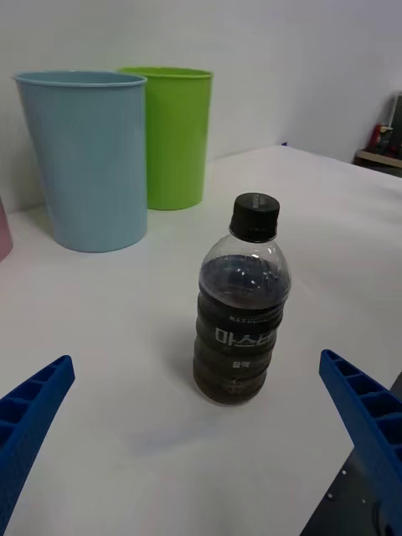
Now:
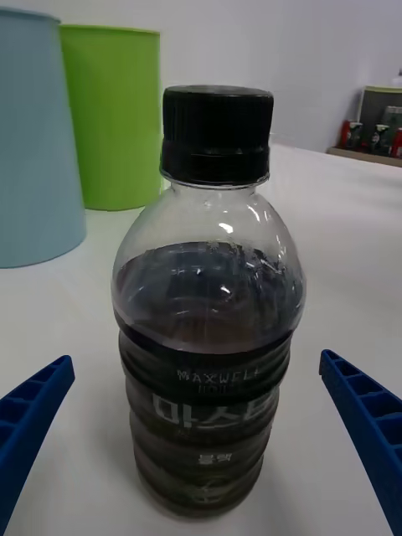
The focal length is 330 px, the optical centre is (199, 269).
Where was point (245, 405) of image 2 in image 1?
[258, 336]
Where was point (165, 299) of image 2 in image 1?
[227, 284]
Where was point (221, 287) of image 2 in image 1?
[251, 281]
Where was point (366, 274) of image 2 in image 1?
[356, 276]
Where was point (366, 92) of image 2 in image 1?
[399, 98]
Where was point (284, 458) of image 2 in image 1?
[278, 382]
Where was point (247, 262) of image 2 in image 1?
[263, 272]
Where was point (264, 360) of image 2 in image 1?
[268, 315]
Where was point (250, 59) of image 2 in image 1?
[287, 74]
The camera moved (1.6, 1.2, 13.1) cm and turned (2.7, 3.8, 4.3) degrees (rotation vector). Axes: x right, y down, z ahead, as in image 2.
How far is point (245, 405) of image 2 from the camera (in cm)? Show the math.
Same point in image 1: (258, 336)
Lens distortion: small
With the camera's turn undone = (258, 336) rotated by (-2.7, -3.8, -4.3) degrees = (242, 348)
Parallax in y = 348 - 405 = -57 px
Pixels from centre = 348 - 269 = 79 px
Depth = (focal length * move down - pixels from centre * move ahead) / parallax = (330 * 1.2 - 79 * 13.1) / (-57) = (396 - 1034.9) / (-57) = -638.9 / (-57) = 11.2 cm
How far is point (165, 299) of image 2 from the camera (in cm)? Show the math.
Same point in image 1: (227, 284)
Lens distortion: small
With the camera's turn undone = (227, 284) rotated by (-2.7, -3.8, -4.3) degrees = (207, 298)
Parallax in x = 207 - 165 = 42 px
Pixels from centre = 207 - 199 = 8 px
Depth = (focal length * move right - pixels from centre * move ahead) / parallax = (330 * 1.6 - 8 * 13.1) / 42 = (528 - 104.8) / 42 = 423.2 / 42 = 10.1 cm
